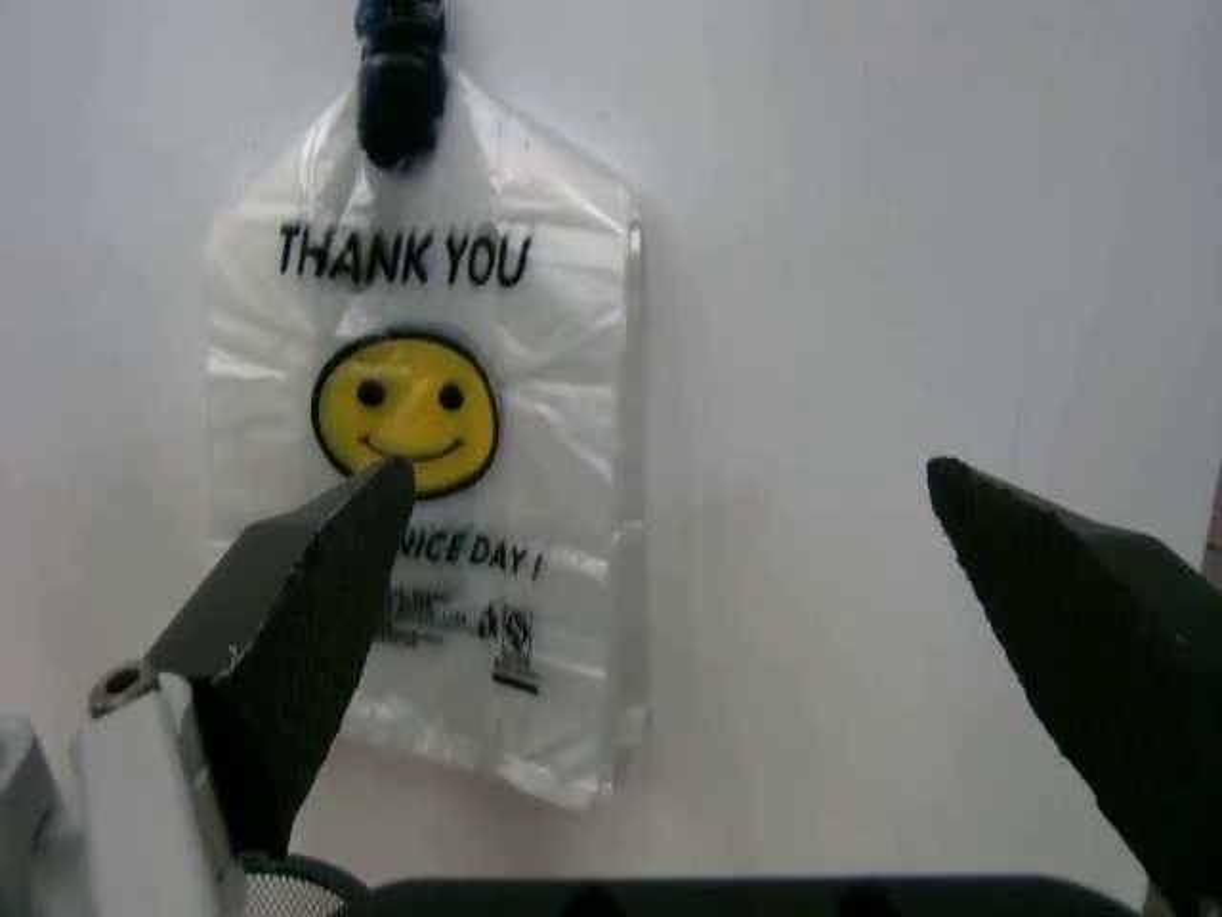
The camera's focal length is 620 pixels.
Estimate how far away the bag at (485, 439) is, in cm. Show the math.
True size: about 30.9 cm
Edges: (210, 442), (638, 438)
Size in the image = sqrt((638 - 210)^2 + (442 - 438)^2) = 428 px
Depth = focal length * true size / size in the image = 620 * 30.9 / 428 = 44.8 cm
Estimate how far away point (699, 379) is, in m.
0.41
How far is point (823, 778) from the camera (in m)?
0.45
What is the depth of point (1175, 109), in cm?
35.0
